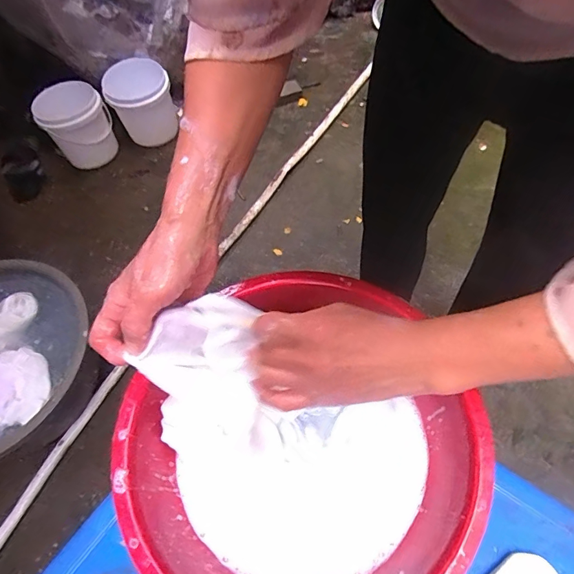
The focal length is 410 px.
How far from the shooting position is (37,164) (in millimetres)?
1393

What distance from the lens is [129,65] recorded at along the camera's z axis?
1.350m

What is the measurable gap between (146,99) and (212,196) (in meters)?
1.172

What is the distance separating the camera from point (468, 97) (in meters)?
0.585

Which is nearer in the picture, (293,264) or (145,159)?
(293,264)

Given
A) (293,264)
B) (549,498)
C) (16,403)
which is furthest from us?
(293,264)

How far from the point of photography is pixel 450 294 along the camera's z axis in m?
1.078

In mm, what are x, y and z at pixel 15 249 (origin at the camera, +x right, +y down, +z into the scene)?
(-823, -107, 1275)

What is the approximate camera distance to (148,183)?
1.370 m

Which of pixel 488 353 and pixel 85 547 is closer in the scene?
pixel 488 353

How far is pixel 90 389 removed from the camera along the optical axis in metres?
1.002

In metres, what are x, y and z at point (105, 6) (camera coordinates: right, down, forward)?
(-0.525, -0.803, 1.269)

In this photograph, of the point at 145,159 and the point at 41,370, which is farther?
the point at 145,159

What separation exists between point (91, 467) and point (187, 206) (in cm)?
88.3

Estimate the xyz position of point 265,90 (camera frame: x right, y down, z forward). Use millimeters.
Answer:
(-18, -166, 366)

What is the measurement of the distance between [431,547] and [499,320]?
0.715ft

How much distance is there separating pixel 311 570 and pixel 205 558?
0.342 feet

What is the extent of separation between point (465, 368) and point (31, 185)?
59.04 inches

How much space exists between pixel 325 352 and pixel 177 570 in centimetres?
24.4

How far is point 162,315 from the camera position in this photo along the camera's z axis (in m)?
0.336

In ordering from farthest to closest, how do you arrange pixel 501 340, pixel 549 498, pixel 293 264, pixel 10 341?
pixel 293 264 > pixel 10 341 > pixel 549 498 > pixel 501 340

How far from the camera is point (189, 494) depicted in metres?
0.421

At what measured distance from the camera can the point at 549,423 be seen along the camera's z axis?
2.873 ft
